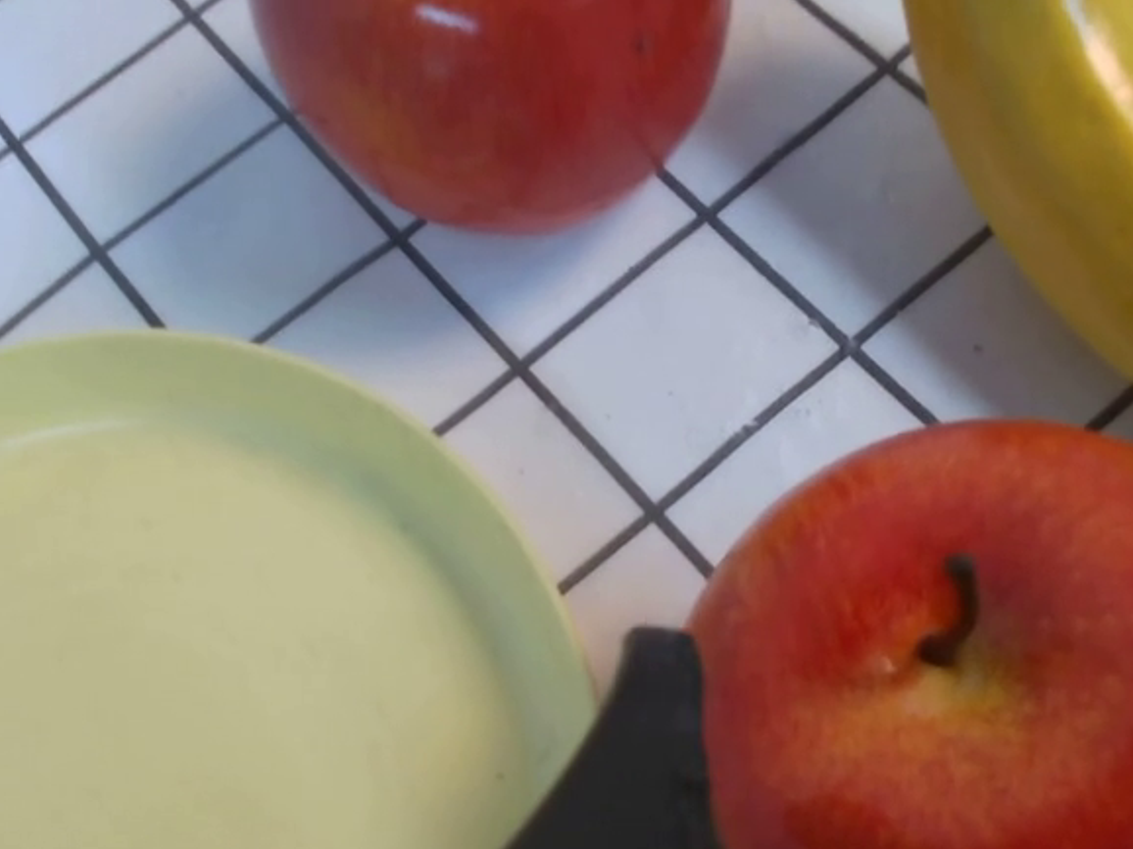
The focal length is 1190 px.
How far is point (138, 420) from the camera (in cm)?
22.7
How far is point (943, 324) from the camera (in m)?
0.225
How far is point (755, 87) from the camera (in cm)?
25.1
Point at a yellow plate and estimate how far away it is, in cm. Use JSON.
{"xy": [291, 689], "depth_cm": 21.0}
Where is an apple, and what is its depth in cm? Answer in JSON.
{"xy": [494, 106], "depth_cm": 18.8}
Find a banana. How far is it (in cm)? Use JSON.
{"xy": [1088, 110], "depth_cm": 18.0}
